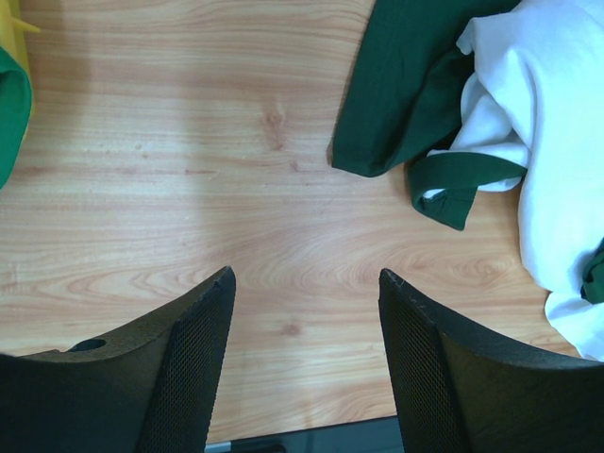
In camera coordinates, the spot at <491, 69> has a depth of 229 millimeters.
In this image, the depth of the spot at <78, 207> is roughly 245 millimeters.
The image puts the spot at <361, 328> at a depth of 337 millimeters.
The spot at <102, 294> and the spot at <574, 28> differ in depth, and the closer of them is the spot at <574, 28>.
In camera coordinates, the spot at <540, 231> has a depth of 304 millimeters.
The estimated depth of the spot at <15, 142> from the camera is 165 millimeters.
